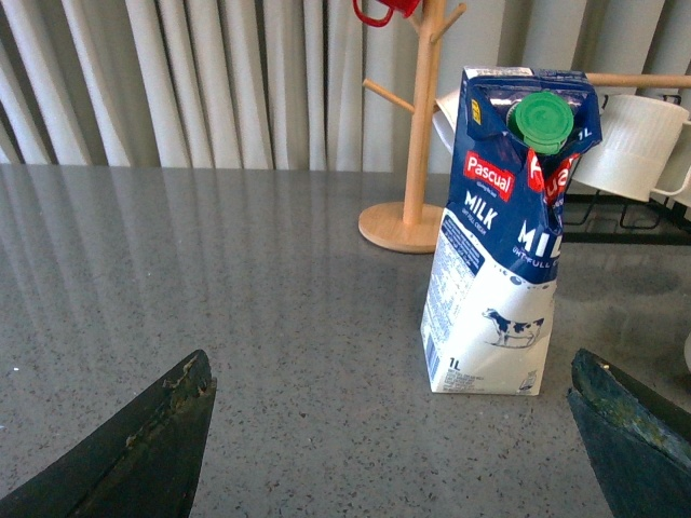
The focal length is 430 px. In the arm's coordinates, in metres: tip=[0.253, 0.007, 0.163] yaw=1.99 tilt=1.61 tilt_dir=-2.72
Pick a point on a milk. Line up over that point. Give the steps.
Milk: pixel (503, 237)
Spot straight below the gripper: below the picture
Offset right in the picture ≈ 0.078 m
Offset up in the picture ≈ 0.133 m
Picture right, in the arm's axes = (cos(yaw), sin(yaw)) = (cos(1.99), sin(1.99)) = (-0.407, 0.913)
Picture up, in the arm's axes = (-sin(yaw), cos(yaw)) = (-0.913, -0.407)
Move = offset right · picture right + offset up · picture up = 0.078 · (-0.407, 0.913) + 0.133 · (-0.913, -0.407) = (-0.153, 0.017) m
Goal = tip + move = (0.253, 0.007) + (-0.153, 0.017) = (0.100, 0.024) m
Length of the move = √((-0.153)² + 0.017²) = 0.154 m
Lined up already (within 0.02 m)? 0.154 ≥ 0.02, so no
